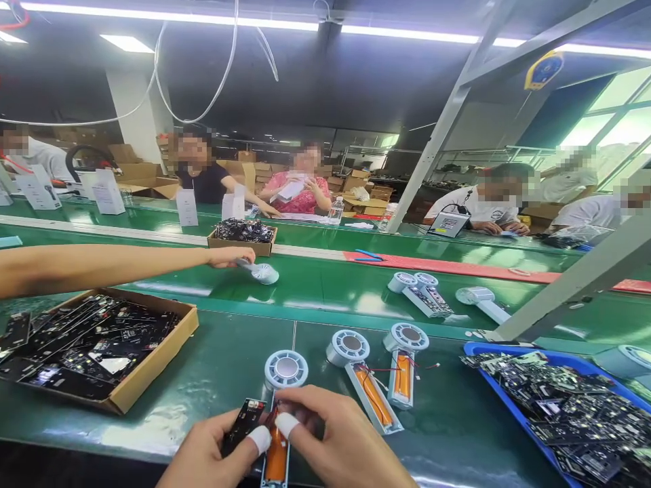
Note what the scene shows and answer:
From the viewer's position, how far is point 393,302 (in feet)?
2.094

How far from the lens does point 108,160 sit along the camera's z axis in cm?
107.7

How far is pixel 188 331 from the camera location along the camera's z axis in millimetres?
331

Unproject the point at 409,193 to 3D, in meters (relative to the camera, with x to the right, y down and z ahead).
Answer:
(0.349, -0.292, 1.011)

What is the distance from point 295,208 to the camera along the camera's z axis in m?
1.335

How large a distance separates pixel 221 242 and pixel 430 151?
906 millimetres

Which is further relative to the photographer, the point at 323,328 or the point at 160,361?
the point at 323,328

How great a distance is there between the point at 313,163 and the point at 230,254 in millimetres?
1068

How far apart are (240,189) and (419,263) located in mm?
770

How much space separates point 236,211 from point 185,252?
0.474 meters

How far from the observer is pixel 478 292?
25.49 inches

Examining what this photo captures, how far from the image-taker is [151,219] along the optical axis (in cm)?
105.1

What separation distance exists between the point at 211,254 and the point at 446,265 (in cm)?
80.5

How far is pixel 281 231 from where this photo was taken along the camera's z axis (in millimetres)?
1215

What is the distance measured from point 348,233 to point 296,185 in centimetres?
43.7

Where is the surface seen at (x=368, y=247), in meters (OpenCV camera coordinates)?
(0.230, 0.025, 1.278)

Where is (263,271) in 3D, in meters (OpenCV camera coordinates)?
(-0.156, 0.091, 0.518)

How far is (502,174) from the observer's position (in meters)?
1.414

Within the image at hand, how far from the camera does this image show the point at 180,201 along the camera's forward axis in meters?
0.763
